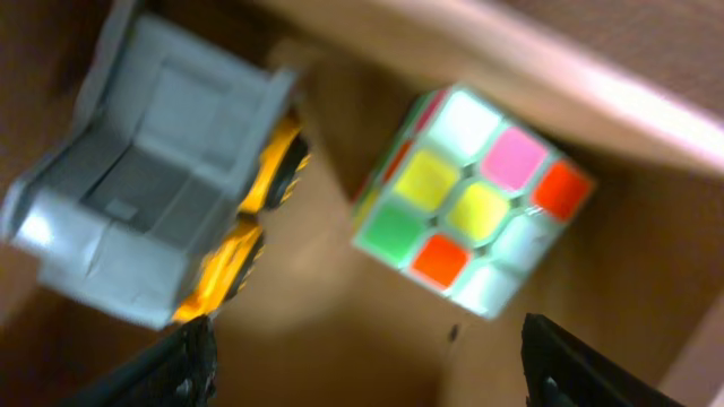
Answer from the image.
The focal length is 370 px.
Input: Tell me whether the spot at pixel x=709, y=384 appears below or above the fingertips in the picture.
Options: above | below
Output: below
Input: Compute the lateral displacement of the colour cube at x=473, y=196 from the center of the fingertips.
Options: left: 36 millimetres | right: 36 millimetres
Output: right: 36 millimetres
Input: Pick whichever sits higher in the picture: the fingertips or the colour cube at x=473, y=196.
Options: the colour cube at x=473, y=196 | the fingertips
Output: the colour cube at x=473, y=196
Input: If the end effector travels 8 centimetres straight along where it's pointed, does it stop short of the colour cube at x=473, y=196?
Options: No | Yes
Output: No
